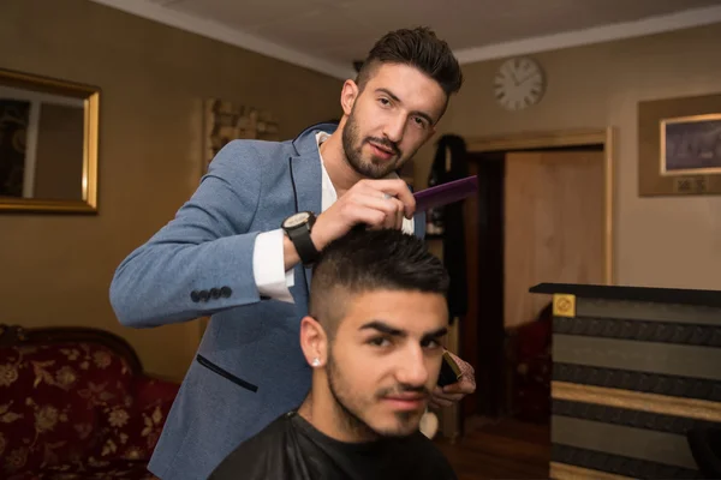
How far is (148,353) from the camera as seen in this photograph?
12.3ft

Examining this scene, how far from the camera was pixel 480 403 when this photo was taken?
18.2 ft

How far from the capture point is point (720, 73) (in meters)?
3.78

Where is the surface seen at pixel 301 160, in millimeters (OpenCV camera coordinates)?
(-116, -156, 1192)

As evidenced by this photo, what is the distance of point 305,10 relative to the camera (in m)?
3.78

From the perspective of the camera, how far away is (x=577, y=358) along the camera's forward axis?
2.20 metres

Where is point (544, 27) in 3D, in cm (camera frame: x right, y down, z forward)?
(126, -145, 417)

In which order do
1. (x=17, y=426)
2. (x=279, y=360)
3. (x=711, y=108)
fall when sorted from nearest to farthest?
(x=279, y=360) → (x=17, y=426) → (x=711, y=108)

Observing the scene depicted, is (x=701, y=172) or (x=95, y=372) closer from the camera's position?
(x=95, y=372)

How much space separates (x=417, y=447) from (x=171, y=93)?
126 inches

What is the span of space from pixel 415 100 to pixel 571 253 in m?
5.13

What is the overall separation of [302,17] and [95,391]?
254 cm

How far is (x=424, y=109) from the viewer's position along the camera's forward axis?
1147 mm

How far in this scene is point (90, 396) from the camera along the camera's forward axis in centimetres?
304

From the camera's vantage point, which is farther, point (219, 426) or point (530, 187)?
point (530, 187)

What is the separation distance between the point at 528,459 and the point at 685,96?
2673 mm

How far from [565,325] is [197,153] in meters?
2.65

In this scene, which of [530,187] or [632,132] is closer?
[632,132]

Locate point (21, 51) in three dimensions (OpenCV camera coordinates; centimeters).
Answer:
(-172, -96, 310)

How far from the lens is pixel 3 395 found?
2.75m

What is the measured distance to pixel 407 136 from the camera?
116 centimetres

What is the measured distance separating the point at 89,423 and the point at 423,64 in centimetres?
262

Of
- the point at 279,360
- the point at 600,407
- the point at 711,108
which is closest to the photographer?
the point at 279,360
